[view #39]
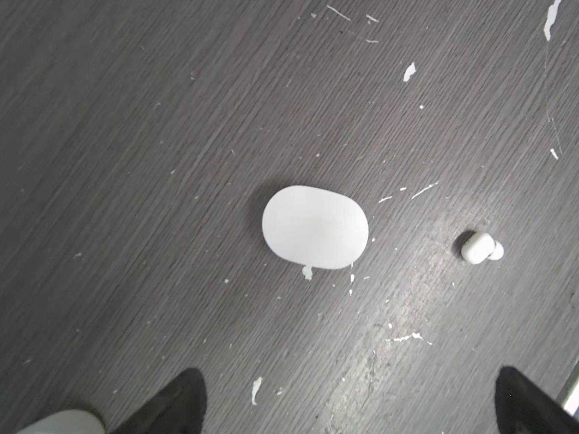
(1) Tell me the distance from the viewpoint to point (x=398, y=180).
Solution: 18.7 cm.
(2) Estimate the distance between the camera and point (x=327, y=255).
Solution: 16.5 cm.
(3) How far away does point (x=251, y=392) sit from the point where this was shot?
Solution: 19.5 cm.
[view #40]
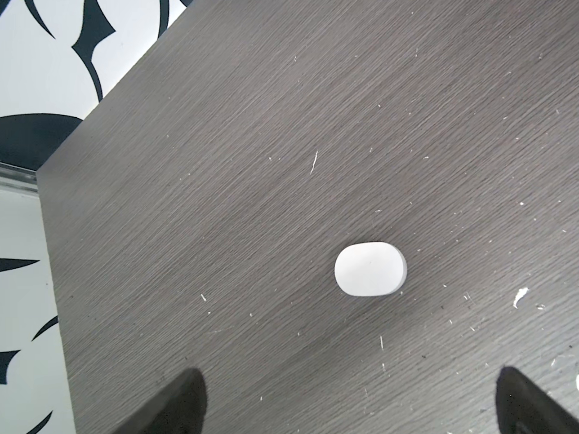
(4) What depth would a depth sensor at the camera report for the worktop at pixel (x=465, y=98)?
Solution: 24.1 cm.
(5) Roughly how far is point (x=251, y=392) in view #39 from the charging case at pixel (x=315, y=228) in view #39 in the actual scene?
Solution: 10.7 cm.
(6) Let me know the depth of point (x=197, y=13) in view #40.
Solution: 47.1 cm.
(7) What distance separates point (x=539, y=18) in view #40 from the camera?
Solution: 21.7 cm.
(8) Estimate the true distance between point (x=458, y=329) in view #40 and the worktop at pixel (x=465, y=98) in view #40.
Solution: 18.4 cm.
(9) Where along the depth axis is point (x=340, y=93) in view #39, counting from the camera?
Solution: 18.9 cm.
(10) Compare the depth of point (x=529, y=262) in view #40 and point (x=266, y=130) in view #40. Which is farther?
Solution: Point (x=266, y=130) in view #40.
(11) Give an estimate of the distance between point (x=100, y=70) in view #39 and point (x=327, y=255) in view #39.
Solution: 16.6 cm.
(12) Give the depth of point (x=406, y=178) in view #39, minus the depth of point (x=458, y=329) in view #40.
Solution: -2.9 cm.
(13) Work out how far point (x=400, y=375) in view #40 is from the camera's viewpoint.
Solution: 23.4 cm.
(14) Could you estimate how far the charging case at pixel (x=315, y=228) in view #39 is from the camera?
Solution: 16.5 cm.
